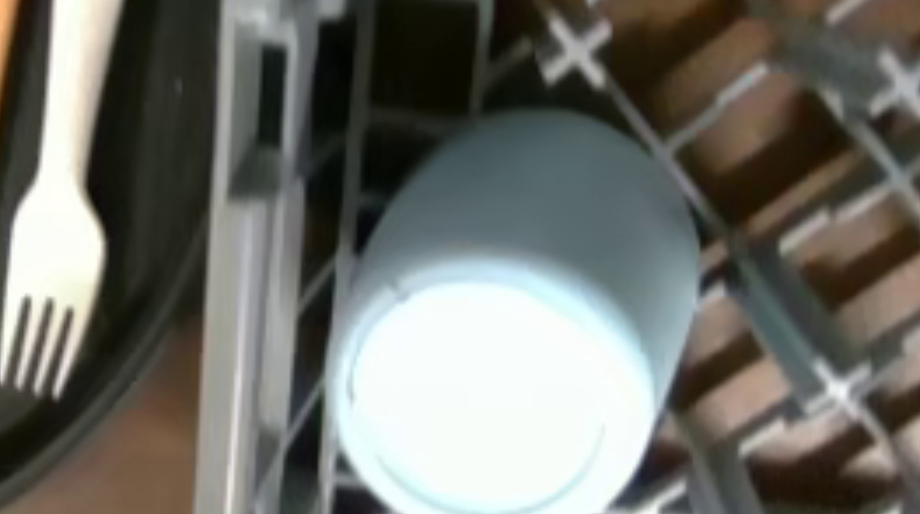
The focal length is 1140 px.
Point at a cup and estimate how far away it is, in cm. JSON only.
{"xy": [526, 277], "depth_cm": 18.5}
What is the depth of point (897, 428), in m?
0.291
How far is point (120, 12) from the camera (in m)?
0.282
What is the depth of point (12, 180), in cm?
30.3
